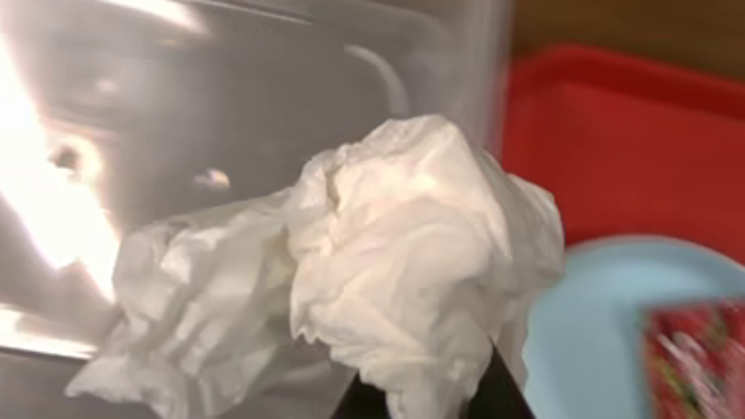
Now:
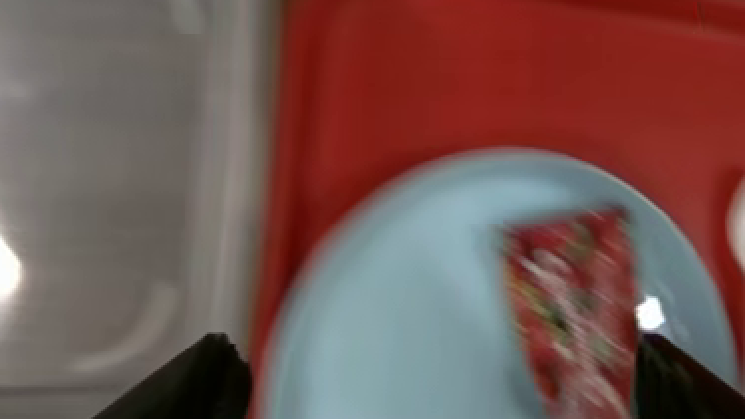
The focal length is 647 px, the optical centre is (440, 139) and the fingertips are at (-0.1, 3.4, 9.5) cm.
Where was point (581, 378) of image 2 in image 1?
out of view
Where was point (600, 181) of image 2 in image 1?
[740, 276]
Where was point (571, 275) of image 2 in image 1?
[706, 359]
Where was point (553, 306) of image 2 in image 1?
[687, 386]
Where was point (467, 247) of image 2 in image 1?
[612, 321]
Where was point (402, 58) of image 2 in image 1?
[566, 151]
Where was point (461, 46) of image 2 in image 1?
[618, 145]
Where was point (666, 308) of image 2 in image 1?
out of view
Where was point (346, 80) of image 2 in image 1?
[519, 165]
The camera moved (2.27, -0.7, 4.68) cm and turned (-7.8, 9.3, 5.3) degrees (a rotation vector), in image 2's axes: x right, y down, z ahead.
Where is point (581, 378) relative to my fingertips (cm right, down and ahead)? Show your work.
Match in image 1: out of view, so can't triangulate
Estimated depth ≈ 25.1 cm
Right of the camera = (x - centre x) · depth / focal length = (581 - 440) · 25.1 / 647 = 5.5 cm
Down from the camera = (y - centre y) · depth / focal length = (378 - 139) · 25.1 / 647 = 9.3 cm
From the fingertips = (right, down, depth) - fingertips = (5.5, 9.3, 25.1) - (-0.1, 3.4, 9.5) = (5.6, 5.9, 15.6) cm
Between the fingers? no
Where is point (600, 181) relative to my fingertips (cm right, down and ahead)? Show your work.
Match in image 1: (740, 276)
Lens distortion: small, but the shift is too small to rely on once the turn is undone
Estimated depth ≈ 25.8 cm
Right of the camera = (x - centre x) · depth / focal length = (600 - 440) · 25.8 / 647 = 6.4 cm
Down from the camera = (y - centre y) · depth / focal length = (181 - 139) · 25.8 / 647 = 1.7 cm
From the fingertips = (right, down, depth) - fingertips = (6.4, 1.7, 25.8) - (-0.1, 3.4, 9.5) = (6.5, -1.7, 16.3) cm
Between the fingers? no
